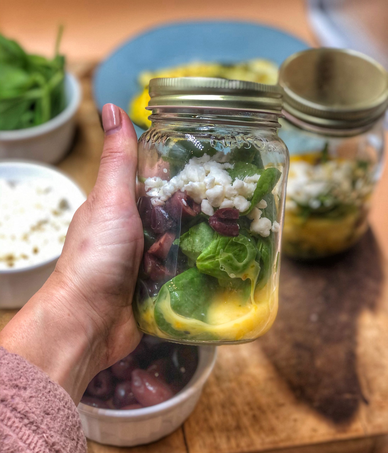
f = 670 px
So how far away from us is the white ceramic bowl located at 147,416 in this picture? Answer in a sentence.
The camera is separated from the white ceramic bowl located at 147,416 by 41.6 cm.
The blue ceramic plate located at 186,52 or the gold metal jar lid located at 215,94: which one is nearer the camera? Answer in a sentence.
In the comparison between the blue ceramic plate located at 186,52 and the gold metal jar lid located at 215,94, the closer to the camera is the gold metal jar lid.
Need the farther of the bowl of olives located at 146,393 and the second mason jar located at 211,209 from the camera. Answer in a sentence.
Depth comparison of the bowl of olives located at 146,393 and the second mason jar located at 211,209: the farther is the bowl of olives.
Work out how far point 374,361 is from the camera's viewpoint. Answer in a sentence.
The z-distance from the camera to point 374,361 is 53.7 cm.
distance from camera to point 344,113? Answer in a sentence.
Point 344,113 lies at roughly 49.8 cm from the camera.
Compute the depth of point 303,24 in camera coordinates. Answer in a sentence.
The estimated depth of point 303,24 from the camera is 93.2 cm.
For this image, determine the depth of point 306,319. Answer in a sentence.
The photo places point 306,319 at a depth of 56.0 cm.
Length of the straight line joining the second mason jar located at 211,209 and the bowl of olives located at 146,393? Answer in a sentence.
A string stretched from the second mason jar located at 211,209 to the bowl of olives located at 146,393 would measure 13.3 cm.
